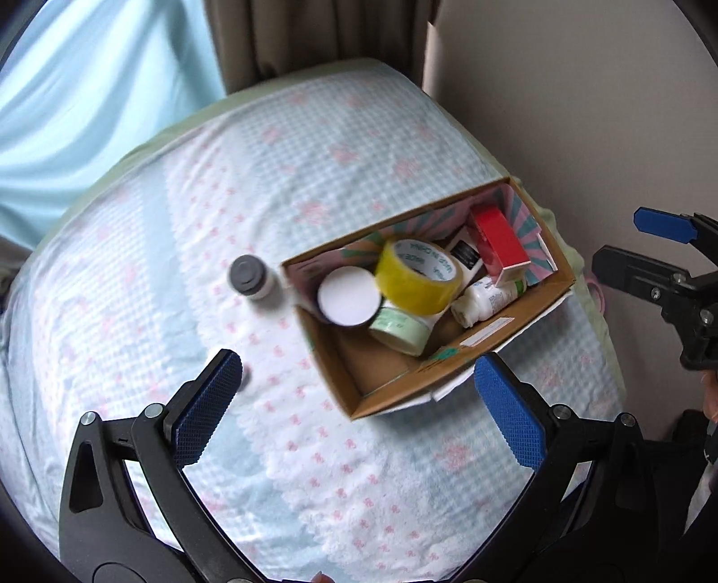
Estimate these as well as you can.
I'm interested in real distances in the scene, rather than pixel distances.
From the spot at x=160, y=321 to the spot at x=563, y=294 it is 57cm.
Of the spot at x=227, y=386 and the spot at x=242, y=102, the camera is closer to the spot at x=227, y=386.
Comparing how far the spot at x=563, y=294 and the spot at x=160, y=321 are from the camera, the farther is the spot at x=160, y=321.
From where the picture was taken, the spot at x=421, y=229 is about 34cm away.
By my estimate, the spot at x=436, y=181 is 42cm from the camera.
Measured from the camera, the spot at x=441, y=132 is 47cm away.
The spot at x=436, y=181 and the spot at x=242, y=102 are 45cm apart.
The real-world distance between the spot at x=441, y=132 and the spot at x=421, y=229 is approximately 27cm.
